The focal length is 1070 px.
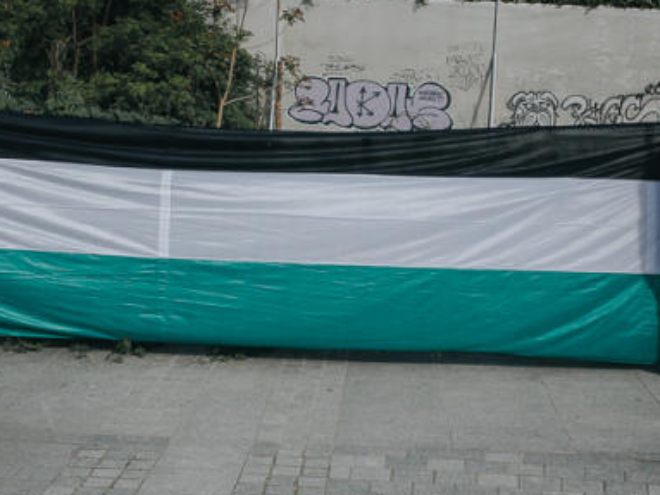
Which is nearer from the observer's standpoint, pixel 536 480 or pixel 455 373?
pixel 536 480

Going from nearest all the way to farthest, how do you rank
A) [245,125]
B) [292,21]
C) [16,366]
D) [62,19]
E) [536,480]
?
1. [536,480]
2. [16,366]
3. [62,19]
4. [245,125]
5. [292,21]

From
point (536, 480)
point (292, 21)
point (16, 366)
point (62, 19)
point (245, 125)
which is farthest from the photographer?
point (292, 21)

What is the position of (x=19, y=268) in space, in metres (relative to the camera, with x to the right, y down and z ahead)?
(-2.22, 0.14, 7.70)

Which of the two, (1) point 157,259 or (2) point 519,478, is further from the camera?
(1) point 157,259

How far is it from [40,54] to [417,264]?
5.32m

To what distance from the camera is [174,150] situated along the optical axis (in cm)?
769

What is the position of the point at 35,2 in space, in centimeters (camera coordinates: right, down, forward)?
(-285, -237, 1030)

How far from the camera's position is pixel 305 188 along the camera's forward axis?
763 cm

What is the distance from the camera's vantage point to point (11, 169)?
25.5ft

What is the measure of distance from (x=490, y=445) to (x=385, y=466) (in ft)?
2.25

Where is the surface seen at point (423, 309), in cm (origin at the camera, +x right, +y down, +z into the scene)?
(66, 44, 757)

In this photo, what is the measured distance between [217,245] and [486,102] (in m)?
12.5

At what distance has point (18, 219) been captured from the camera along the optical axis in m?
7.72

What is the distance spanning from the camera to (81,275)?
7653mm

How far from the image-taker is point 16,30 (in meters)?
10.4

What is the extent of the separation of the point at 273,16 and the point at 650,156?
11915 millimetres

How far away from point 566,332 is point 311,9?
40.2 feet

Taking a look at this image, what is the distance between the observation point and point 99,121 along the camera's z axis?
304 inches

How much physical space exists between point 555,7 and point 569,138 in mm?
12231

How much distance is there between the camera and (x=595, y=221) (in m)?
7.61

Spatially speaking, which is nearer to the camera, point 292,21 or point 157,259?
point 157,259

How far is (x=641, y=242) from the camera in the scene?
7.60 m
